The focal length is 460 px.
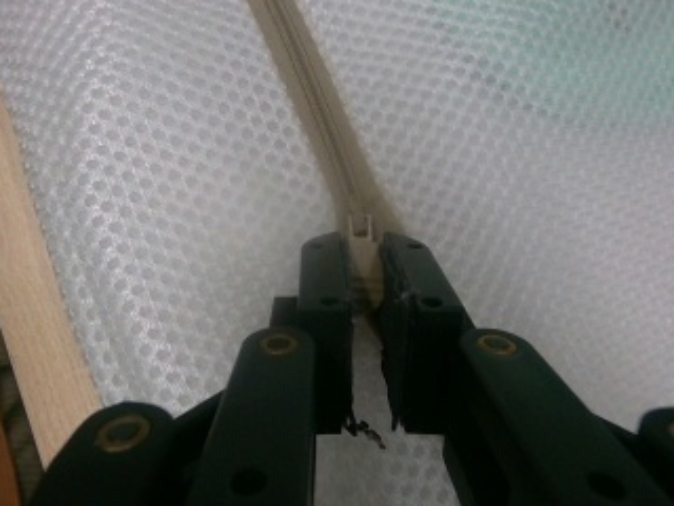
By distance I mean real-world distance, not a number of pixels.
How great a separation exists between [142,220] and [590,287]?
0.134 meters

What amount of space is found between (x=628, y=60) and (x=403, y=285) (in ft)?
0.409

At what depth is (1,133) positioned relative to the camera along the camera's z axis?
5.32 inches

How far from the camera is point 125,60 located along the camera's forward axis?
12.8cm

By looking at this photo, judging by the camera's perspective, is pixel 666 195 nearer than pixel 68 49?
No

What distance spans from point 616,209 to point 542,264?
0.031 meters

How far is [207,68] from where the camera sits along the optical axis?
0.398 feet

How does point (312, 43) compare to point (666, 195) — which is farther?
point (666, 195)

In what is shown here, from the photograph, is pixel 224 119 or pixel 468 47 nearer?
pixel 224 119

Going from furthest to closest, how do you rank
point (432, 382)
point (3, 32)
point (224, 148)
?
1. point (3, 32)
2. point (224, 148)
3. point (432, 382)

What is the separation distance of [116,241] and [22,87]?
59 mm

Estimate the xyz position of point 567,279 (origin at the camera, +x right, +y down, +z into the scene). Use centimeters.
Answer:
(7.0, 0.8, 14.2)

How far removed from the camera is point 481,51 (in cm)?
14.3

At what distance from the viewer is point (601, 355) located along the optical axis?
0.140m

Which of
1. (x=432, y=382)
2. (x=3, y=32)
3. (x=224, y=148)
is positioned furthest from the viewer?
(x=3, y=32)

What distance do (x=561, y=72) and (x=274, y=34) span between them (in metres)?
0.091

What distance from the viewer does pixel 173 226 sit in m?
0.122

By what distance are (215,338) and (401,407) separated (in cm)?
5.3

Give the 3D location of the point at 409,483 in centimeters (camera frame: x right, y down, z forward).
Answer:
(1.5, 4.8, 9.5)

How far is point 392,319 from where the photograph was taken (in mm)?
87

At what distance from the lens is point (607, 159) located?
0.148 metres

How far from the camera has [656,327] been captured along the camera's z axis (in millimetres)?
143

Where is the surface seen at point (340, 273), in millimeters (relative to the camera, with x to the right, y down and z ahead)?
(0, 4, 88)
